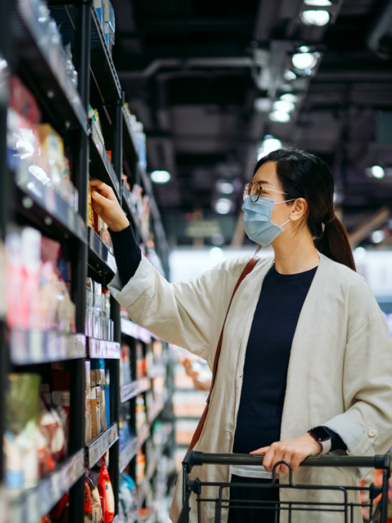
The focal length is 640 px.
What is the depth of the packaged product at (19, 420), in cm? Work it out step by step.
Edges: (22, 372), (19, 488)
Real span ≈ 25.2 cm
Span in pixels = √((22 − 19)² + (488 − 372)²) = 116 px
Depth = focal length × real span / span in pixels = 640 × 25.2 / 116 = 139.0 cm
